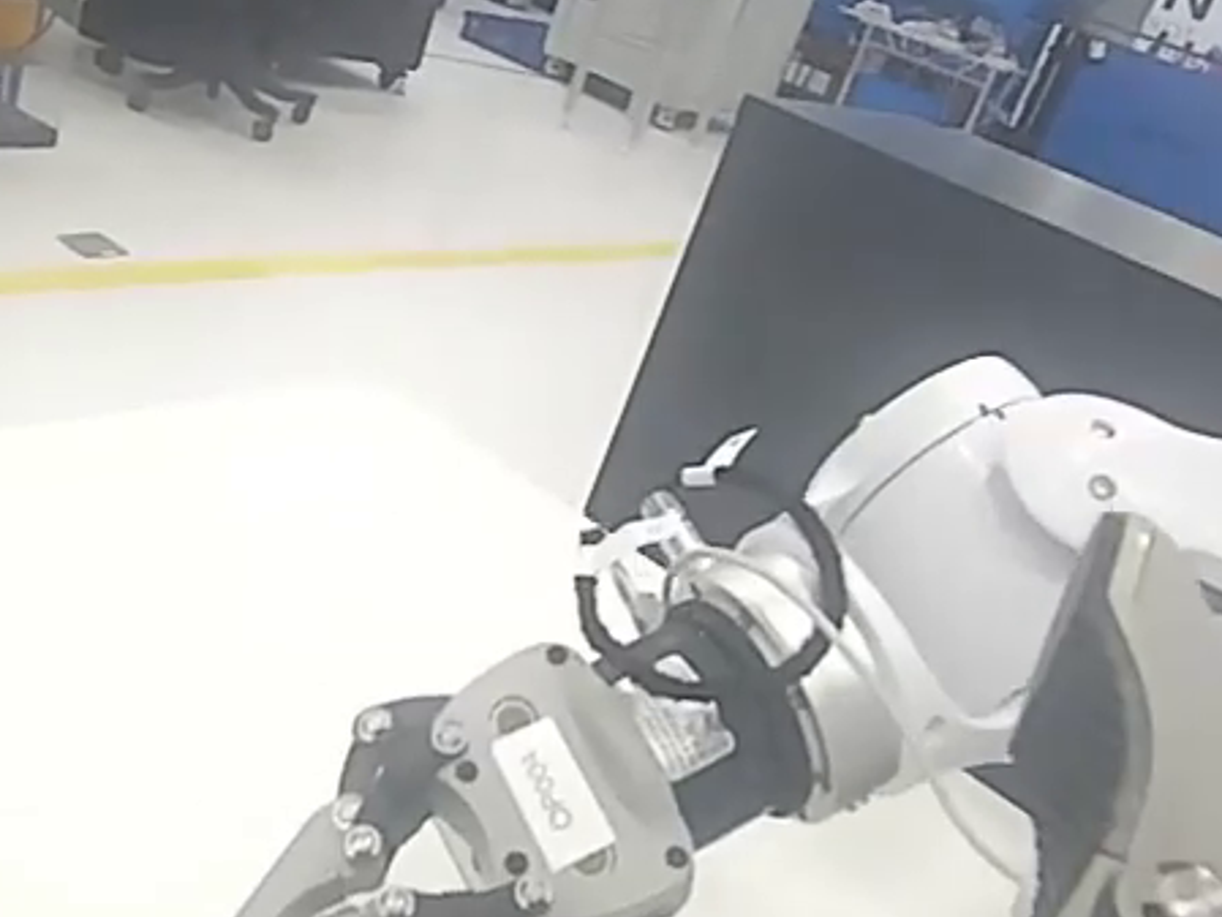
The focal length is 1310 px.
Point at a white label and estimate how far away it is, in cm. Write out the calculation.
Pixel: (545, 782)
Edge pixels: (521, 727), (585, 859)
Size in pixels = √((585 − 521)² + (859 − 727)²) = 147 px
Physical size ≈ 3.5 cm
Depth = focal length × physical size ÷ size in pixels = 1310 × 3.5 ÷ 147 = 31.2 cm
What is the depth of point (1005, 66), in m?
6.020
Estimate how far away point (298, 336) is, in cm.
273.8
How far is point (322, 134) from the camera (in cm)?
431.6
